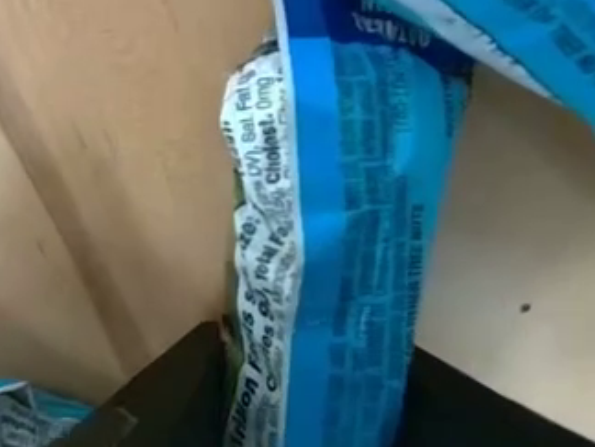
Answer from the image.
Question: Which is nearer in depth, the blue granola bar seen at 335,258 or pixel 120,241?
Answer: The blue granola bar seen at 335,258

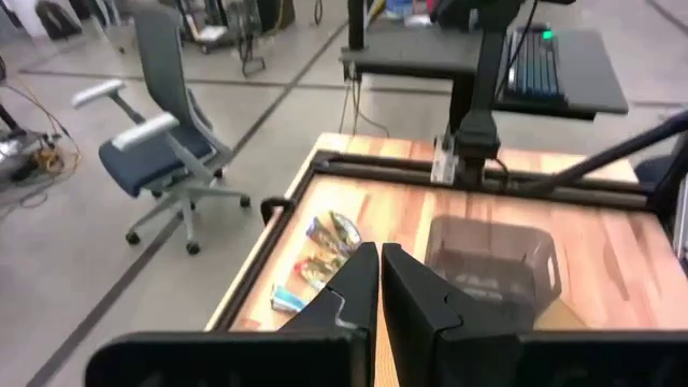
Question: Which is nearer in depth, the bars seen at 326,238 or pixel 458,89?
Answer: The bars seen at 326,238

